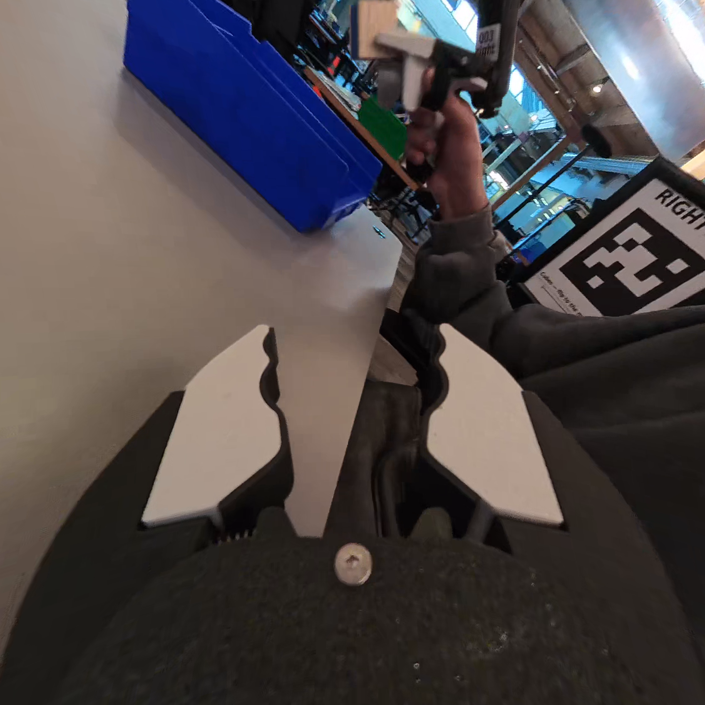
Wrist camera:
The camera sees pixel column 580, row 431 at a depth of 28.3 cm.
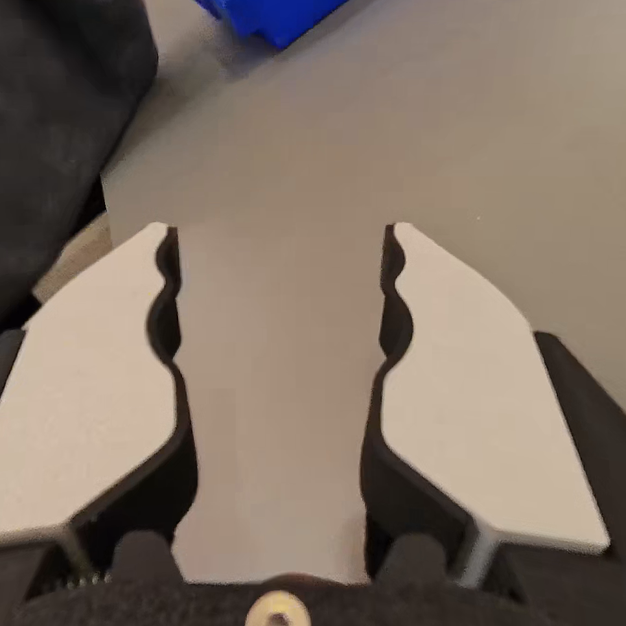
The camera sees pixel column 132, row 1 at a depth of 35.2 cm.
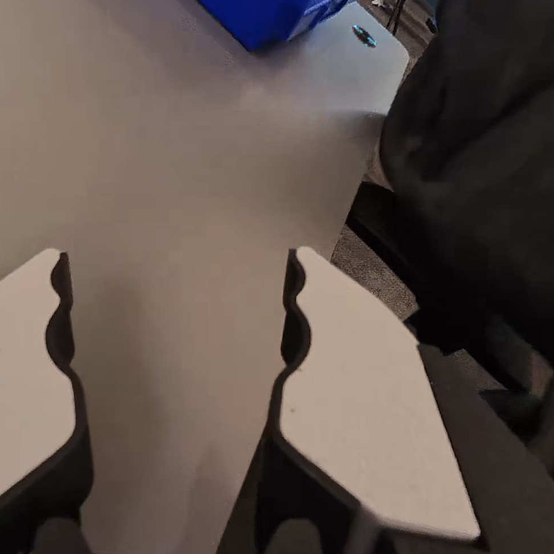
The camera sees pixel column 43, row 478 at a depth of 6.0 cm.
